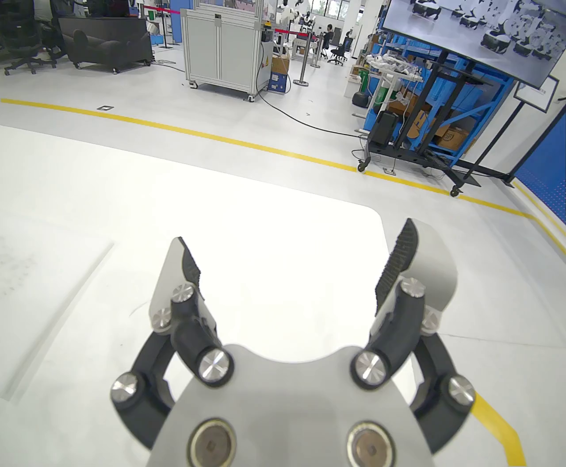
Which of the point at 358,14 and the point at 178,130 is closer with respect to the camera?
the point at 178,130

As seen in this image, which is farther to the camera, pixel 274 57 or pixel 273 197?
pixel 274 57

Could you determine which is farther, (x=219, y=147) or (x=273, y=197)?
(x=219, y=147)

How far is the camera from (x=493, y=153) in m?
2.371

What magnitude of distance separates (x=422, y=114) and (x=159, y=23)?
250.85 inches

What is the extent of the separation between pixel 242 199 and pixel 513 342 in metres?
1.618

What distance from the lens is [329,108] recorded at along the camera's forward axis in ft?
10.420

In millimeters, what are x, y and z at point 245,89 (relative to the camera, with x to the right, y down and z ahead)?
(-558, -1760, 2705)

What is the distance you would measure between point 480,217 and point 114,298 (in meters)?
2.529

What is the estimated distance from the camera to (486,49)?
4.613ft

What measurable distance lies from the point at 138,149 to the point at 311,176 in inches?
55.74

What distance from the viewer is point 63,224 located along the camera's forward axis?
288 mm

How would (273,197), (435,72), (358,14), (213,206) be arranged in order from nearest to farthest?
(213,206) → (273,197) → (435,72) → (358,14)

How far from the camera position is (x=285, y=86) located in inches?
129.04

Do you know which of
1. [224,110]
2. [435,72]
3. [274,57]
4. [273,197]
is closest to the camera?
[273,197]

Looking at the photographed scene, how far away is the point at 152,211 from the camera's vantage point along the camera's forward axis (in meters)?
0.340

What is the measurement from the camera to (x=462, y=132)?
7.427ft

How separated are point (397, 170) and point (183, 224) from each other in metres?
2.309

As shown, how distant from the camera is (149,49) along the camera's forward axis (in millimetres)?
3058

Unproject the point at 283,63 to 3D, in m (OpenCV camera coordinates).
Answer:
(-0.067, -2.393, 3.050)

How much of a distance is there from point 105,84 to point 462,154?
14.686 feet

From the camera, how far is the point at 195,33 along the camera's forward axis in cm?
231.2

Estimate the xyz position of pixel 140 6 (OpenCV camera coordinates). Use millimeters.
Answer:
(-2375, -3465, 2925)
